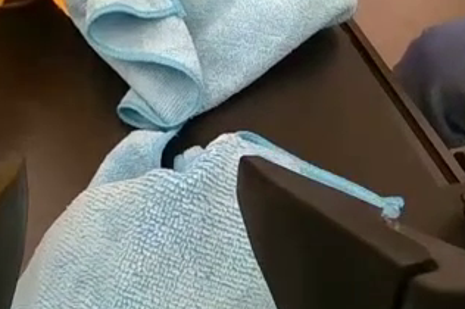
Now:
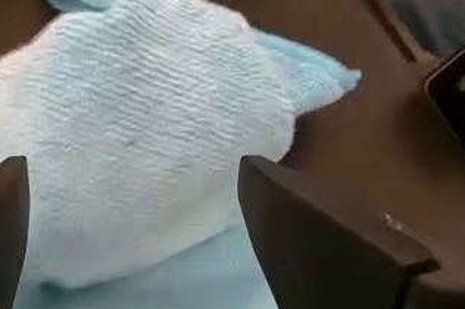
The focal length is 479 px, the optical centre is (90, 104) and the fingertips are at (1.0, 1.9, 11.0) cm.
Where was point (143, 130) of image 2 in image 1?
[216, 266]
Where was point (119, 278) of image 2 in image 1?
out of view
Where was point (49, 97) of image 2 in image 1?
[140, 238]
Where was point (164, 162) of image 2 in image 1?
[232, 293]
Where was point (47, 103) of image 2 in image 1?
[139, 243]
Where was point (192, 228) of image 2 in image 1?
out of view
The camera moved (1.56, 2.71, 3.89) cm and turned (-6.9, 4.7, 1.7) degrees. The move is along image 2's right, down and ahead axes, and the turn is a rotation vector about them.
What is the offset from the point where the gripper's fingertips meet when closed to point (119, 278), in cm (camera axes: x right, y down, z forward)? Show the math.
Same point in image 1: out of view, so can't triangulate
Estimated depth ≈ 19.4 cm
Right of the camera = (x − centre x) × depth / focal length = (119 − 90) × 19.4 / 479 = 1.2 cm
Down from the camera = (y − centre y) × depth / focal length = (278 − 104) × 19.4 / 479 = 7.0 cm
From the fingertips = (right, down, depth) − fingertips = (1.2, 7.0, 19.4) − (1.0, 1.9, 11.0) = (0.2, 5.1, 8.4) cm
Between the fingers? no
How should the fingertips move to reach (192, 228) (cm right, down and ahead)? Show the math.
Same point in image 1: out of view, so can't triangulate
Estimated depth ≈ 17.1 cm
Right of the camera = (x − centre x) × depth / focal length = (192 − 90) × 17.1 / 479 = 3.6 cm
Down from the camera = (y − centre y) × depth / focal length = (228 − 104) × 17.1 / 479 = 4.4 cm
From the fingertips = (right, down, depth) − fingertips = (3.6, 4.4, 17.1) − (1.0, 1.9, 11.0) = (2.6, 2.5, 6.1) cm
Between the fingers? no
